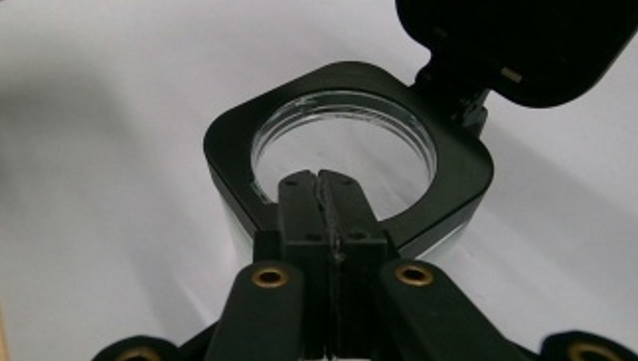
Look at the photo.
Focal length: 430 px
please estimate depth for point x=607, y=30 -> Roughly 4.6 in.
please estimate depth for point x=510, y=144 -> Roughly 9.8 in.
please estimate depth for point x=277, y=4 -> Roughly 13.5 in.
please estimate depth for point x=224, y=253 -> Roughly 8.0 in.
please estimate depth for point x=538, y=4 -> Roughly 4.9 in.
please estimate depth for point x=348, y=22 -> Roughly 12.9 in.
